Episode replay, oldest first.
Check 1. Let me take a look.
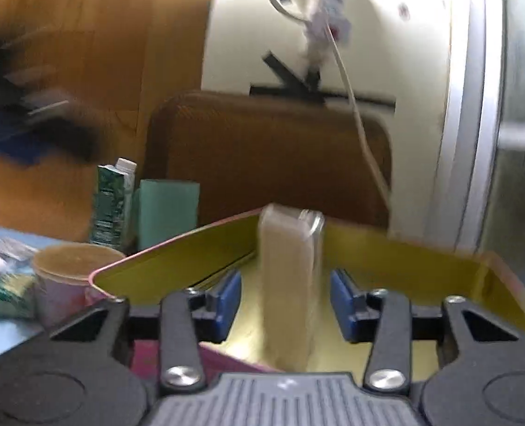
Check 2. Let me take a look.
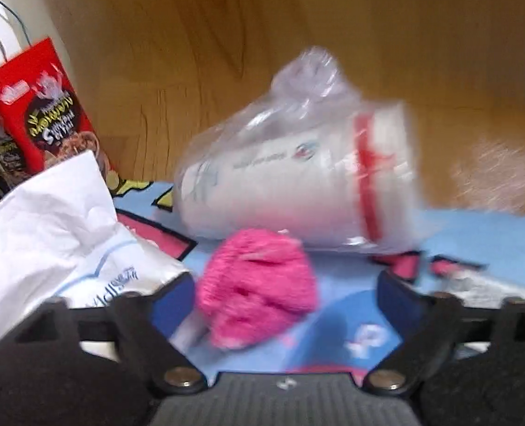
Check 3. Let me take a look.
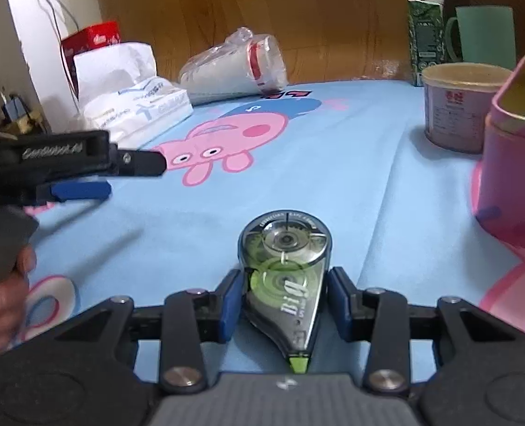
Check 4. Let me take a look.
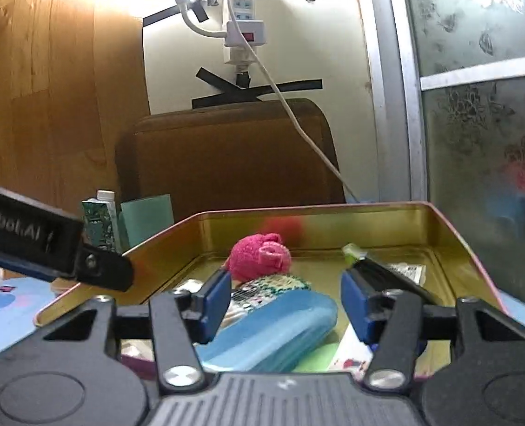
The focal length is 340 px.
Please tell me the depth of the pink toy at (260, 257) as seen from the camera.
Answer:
0.360 m
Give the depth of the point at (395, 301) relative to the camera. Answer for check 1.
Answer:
0.088 m
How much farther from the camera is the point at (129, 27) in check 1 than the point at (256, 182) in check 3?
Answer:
0.142 m
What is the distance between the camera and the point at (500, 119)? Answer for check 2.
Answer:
0.218 m
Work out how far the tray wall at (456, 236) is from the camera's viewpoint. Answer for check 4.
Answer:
0.264 m
